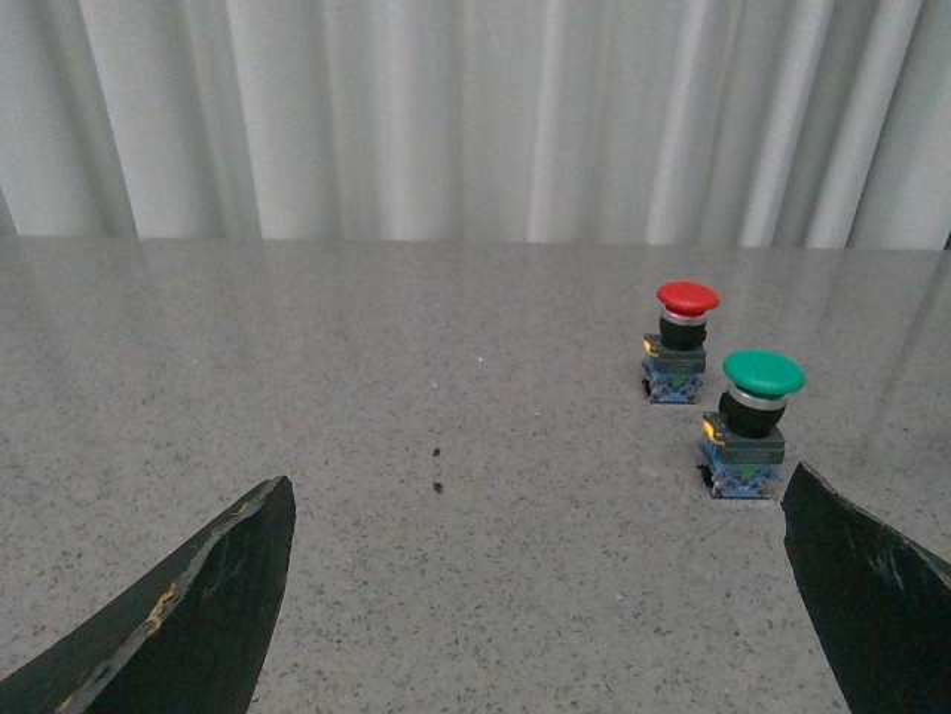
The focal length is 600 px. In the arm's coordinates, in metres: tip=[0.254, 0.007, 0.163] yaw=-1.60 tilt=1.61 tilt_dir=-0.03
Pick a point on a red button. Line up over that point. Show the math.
Red button: pixel (685, 298)
Going straight down, the gripper lands: below the image
Gap right in the image ≈ 0.124 m
Gap up in the image ≈ 0.265 m
Image right, in the arm's axes = (cos(yaw), sin(yaw)) = (cos(-1.60), sin(-1.60)) = (-0.029, -1.000)
Image up, in the arm's axes = (-sin(yaw), cos(yaw)) = (1.000, -0.029)
Move = gap right × image right + gap up × image up = 0.124 × (-0.029, -1.000) + 0.265 × (1.000, -0.029) = (0.261, -0.132) m
Target = tip + move = (0.254, 0.007) + (0.261, -0.132) = (0.515, -0.125) m
Distance to move = √(0.261² + (-0.132)²) = 0.292 m
Lined up before moving (within 0.02 m)? 0.292 ≥ 0.02, so no
